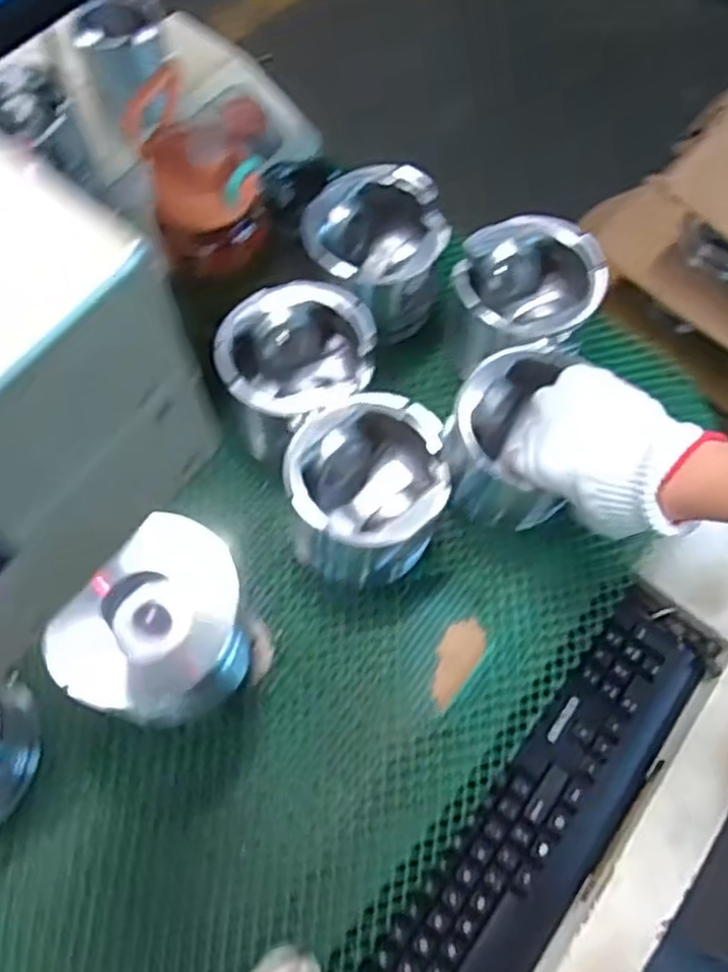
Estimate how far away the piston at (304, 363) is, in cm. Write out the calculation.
Endpoints: (235, 423), (365, 305)
Real size ≈ 13.7 cm
Apparent size = √((365 - 235)² + (423 - 305)²) = 176 px
Focal length ≈ 780 px
Distance from the camera = focal length × real size / apparent size = 780 × 13.7 / 176 = 60.7 cm
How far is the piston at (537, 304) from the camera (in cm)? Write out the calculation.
Endpoints: (444, 334), (609, 272)
Real size ≈ 14.2 cm
Apparent size = √((609 - 444)² + (334 - 272)²) = 176 px
Distance from the camera = focal length × real size / apparent size = 780 × 14.2 / 176 = 62.9 cm
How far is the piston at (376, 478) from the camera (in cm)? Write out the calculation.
Endpoints: (365, 392), (365, 588)
Real size ≈ 14.4 cm
Apparent size = 588 - 392 = 196 px
Distance from the camera = focal length × real size / apparent size = 780 × 14.4 / 196 = 57.3 cm
